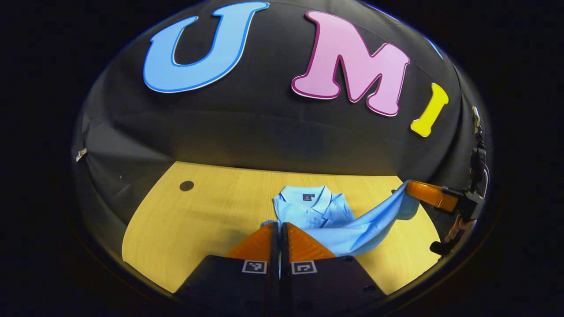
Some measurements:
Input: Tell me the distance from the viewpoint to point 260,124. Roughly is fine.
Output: approximately 34 cm
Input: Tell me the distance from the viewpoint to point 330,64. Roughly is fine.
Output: approximately 22 cm
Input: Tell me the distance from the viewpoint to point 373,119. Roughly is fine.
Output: approximately 33 cm
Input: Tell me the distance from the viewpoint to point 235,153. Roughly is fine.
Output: approximately 42 cm
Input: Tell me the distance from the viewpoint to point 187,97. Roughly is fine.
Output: approximately 24 cm
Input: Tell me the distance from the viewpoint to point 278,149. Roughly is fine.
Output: approximately 42 cm
